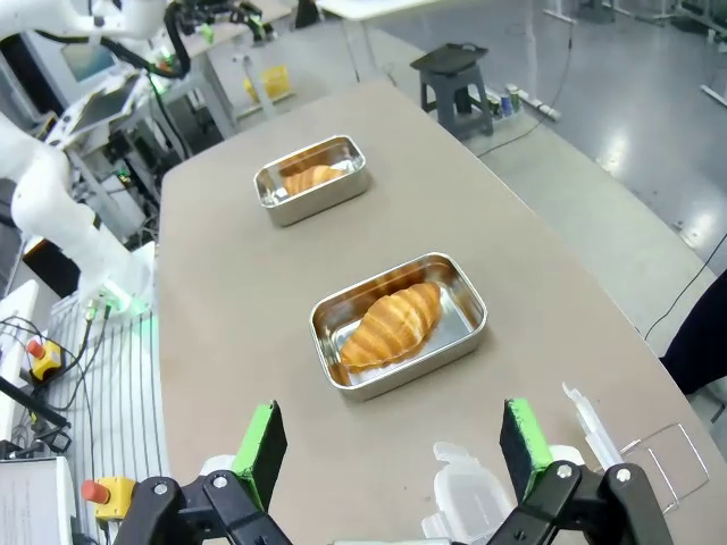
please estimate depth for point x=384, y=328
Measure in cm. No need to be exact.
46 centimeters
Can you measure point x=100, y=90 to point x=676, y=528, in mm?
3505 millimeters
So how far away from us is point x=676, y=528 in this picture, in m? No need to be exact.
0.27 meters
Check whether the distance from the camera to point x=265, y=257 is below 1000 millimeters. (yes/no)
yes
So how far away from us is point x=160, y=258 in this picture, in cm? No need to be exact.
72 centimeters
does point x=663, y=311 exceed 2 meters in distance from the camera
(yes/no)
no
